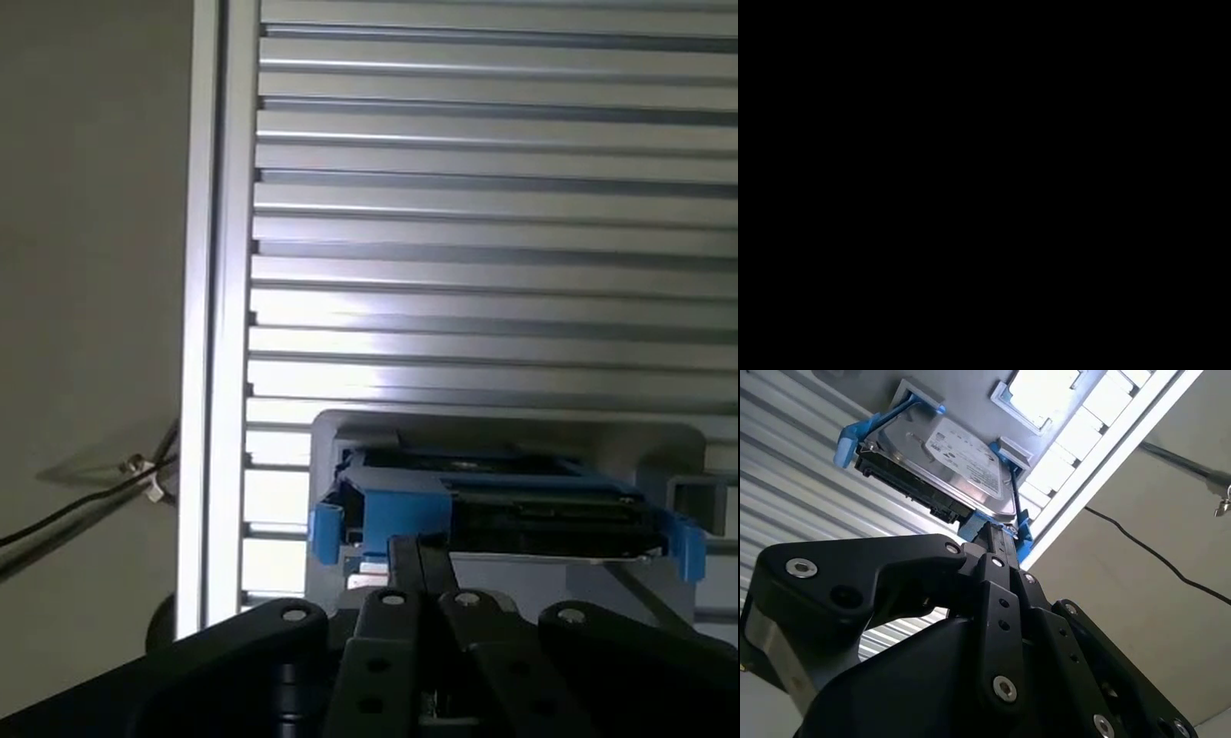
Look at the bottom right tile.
Input: Could you figure out which of the white label seen at [963, 456] and the surface at [1200, 701] is farther away? Reply in plain English.
Output: The surface at [1200, 701] is the farther one.
Input: I want to know how far the surface at [877, 439] is from the camera. Reply in plain English.
Output: Roughly 160 mm from the viewpoint.
Input: Which is closer: the surface at [1190, 726], the surface at [1045, 515]? Reply in plain English.
Output: The surface at [1190, 726] is closest.
